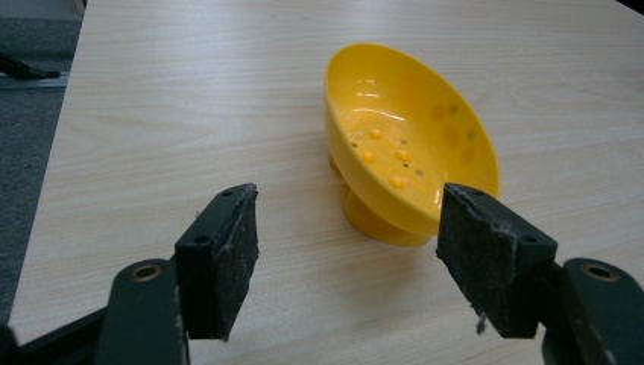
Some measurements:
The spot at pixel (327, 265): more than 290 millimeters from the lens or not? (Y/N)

N

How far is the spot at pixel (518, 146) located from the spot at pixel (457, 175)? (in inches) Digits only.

4.6

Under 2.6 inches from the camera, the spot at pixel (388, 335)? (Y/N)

N

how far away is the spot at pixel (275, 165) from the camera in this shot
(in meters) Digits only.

0.198

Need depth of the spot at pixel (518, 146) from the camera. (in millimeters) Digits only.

251

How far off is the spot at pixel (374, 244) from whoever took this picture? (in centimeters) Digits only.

17.7

